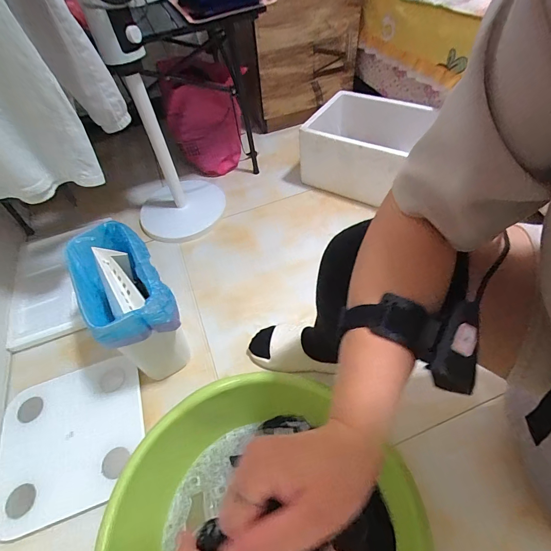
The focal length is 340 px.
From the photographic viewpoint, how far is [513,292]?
1.228 feet

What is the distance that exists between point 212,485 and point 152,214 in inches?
31.83

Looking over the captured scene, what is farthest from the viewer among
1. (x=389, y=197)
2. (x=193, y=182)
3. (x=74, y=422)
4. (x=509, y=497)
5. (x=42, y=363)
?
(x=193, y=182)

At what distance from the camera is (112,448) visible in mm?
686

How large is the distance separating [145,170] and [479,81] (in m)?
1.233

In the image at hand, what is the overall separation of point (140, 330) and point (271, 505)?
0.467m

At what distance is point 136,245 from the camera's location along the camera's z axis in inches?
27.15

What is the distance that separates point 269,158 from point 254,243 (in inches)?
17.68

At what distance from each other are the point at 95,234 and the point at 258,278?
0.408m

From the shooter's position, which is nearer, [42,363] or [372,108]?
[42,363]

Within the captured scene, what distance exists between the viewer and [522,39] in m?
0.191

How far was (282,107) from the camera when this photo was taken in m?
1.318

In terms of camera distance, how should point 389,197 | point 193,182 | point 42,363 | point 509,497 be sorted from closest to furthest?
point 389,197 < point 509,497 < point 42,363 < point 193,182

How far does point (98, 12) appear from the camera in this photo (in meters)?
0.682

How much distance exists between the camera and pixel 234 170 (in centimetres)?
124.7

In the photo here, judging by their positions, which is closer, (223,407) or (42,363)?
(223,407)

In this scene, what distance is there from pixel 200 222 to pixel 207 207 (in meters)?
0.060

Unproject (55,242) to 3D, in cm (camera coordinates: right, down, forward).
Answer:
(-70.0, -10.6, 108.2)

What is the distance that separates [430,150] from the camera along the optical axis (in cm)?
26.3

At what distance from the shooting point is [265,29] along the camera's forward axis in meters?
1.023

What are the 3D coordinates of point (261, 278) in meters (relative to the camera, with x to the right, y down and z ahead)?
(-0.039, 0.009, 0.931)

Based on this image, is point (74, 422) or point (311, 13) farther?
point (311, 13)

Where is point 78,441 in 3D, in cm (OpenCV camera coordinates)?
(-40.3, 34.0, 69.5)
